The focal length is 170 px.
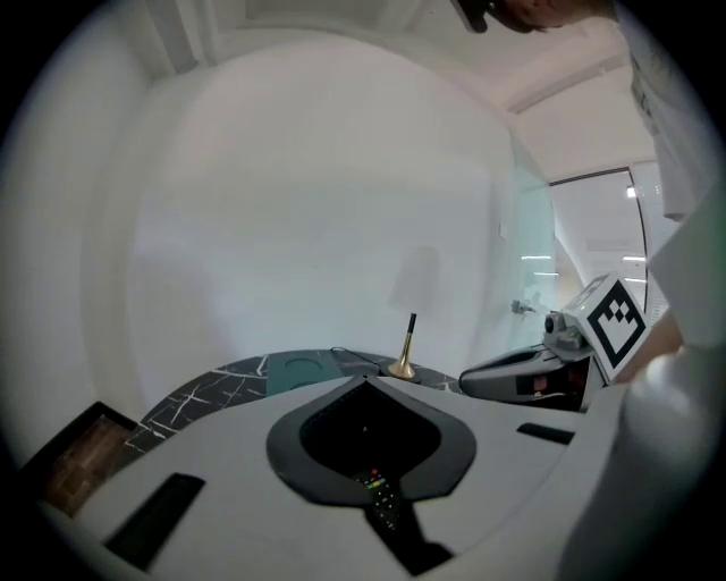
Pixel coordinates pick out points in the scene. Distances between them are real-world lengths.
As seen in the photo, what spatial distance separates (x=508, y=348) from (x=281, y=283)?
1437 millimetres

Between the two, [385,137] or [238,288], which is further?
[385,137]

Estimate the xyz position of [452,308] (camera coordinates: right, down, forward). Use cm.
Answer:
(43.3, 8.0, 77.4)

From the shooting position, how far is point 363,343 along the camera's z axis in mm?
657

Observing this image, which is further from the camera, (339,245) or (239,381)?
(339,245)

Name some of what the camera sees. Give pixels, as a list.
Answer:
- remote control [380,499]

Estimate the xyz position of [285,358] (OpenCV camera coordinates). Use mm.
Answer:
(-178, 153, 359)

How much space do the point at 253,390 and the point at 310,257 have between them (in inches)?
16.86

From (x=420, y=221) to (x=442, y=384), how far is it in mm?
618

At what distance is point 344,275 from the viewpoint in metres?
0.607

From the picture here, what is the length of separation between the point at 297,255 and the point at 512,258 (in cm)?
124.6

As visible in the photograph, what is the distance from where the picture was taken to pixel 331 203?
1.845 ft

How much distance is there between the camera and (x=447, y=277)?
745 mm

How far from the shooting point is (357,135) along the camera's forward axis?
21.59 inches

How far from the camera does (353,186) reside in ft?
1.887

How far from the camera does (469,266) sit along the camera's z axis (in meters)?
0.780

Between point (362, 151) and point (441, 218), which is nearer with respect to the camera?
point (362, 151)

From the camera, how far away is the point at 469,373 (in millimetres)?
157
